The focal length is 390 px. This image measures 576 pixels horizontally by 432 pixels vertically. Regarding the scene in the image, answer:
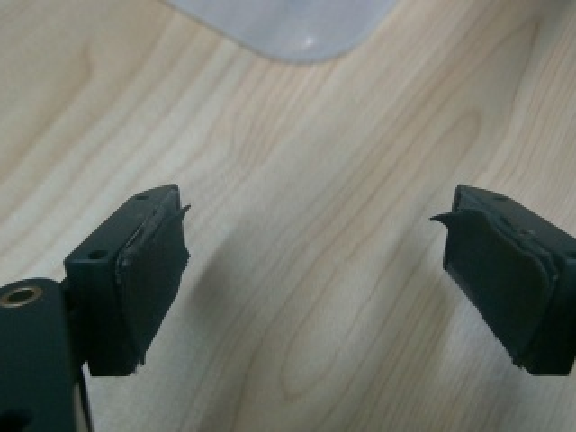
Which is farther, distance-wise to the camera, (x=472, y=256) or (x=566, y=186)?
(x=566, y=186)

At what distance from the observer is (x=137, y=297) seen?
0.07 m

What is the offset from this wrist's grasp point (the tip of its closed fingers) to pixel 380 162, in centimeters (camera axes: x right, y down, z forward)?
(1.9, -1.9, 1.1)

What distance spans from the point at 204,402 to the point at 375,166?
0.272 ft

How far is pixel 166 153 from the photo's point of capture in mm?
126

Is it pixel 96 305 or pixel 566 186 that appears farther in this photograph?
pixel 566 186

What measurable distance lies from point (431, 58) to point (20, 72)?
0.15 meters

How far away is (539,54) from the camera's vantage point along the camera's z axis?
136 mm

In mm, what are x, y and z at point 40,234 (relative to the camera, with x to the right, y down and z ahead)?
(-75, 6, 118)

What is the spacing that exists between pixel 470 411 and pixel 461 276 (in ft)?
0.11

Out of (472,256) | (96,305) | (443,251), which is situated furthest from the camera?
(443,251)

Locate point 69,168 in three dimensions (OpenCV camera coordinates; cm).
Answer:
(-7.1, -1.5, 12.6)

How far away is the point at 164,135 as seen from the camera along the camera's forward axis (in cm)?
12.9

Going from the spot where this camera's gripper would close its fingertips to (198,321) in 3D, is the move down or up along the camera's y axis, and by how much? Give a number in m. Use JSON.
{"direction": "down", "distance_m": 0.027}

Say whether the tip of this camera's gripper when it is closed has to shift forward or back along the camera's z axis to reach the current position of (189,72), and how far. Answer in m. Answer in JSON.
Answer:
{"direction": "forward", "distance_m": 0.026}

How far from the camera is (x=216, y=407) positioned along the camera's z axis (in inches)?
3.90

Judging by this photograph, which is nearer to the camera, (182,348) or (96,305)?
(96,305)

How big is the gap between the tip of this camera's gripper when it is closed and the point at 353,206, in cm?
1.3

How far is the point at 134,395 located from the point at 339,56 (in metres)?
0.12

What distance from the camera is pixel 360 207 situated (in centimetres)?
11.7

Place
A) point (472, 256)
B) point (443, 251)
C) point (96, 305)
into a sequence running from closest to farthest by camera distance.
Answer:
point (96, 305)
point (472, 256)
point (443, 251)

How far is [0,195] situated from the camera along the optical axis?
0.12m

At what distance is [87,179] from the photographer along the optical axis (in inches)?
4.88

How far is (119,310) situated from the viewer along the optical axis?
0.223ft

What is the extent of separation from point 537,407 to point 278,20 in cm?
14.6

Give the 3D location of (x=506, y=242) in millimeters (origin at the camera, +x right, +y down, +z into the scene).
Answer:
(43, 5, 76)

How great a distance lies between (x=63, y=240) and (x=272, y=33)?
0.328ft
